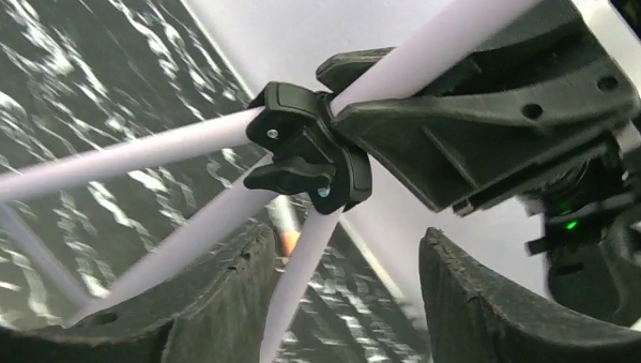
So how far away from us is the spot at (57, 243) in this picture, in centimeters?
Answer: 38.3
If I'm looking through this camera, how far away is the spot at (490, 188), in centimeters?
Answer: 21.8
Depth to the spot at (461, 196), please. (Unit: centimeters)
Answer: 21.1
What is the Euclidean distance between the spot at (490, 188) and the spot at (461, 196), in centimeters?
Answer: 1.8
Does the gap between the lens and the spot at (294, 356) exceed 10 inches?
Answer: yes
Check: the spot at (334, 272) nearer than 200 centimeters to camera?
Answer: yes
